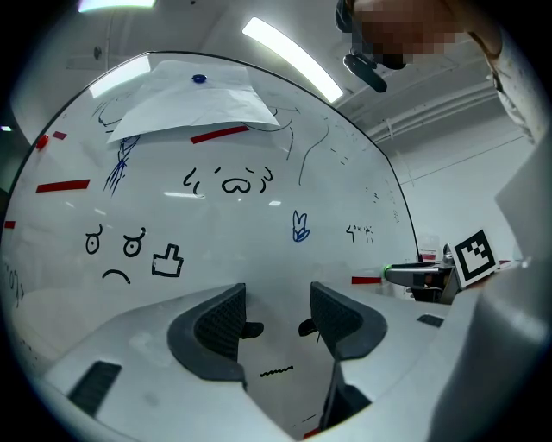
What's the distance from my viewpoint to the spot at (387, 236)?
About 261 mm.

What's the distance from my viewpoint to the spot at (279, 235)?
About 133 mm.

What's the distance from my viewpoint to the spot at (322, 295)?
About 77 mm.

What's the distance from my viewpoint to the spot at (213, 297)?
About 66 mm.

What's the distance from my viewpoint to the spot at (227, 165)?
About 131 mm.

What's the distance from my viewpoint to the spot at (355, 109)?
About 1704 mm.

